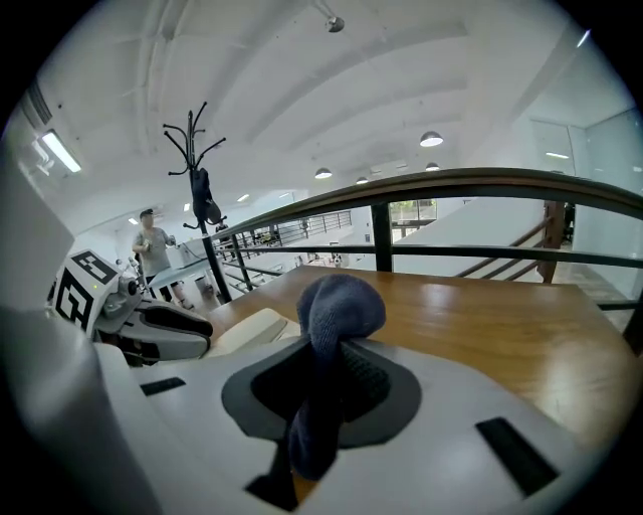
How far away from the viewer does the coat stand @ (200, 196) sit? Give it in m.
I'd say 0.691 m.

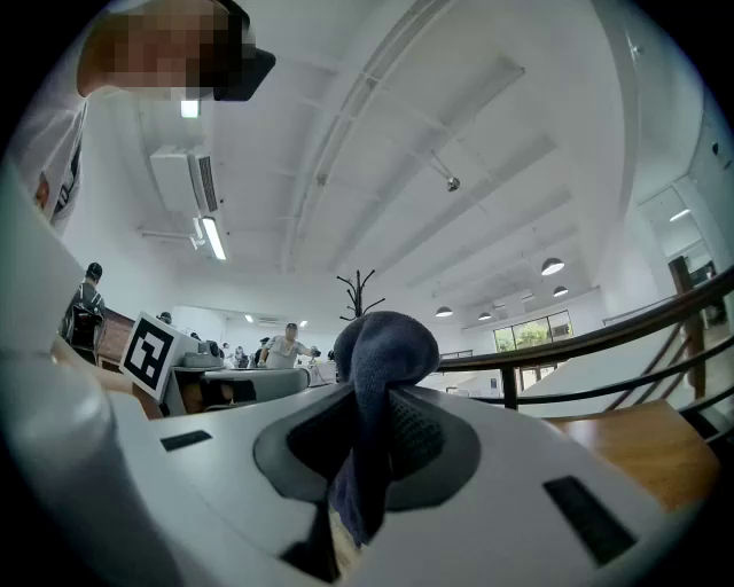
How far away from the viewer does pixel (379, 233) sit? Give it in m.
I'd say 4.434 m.

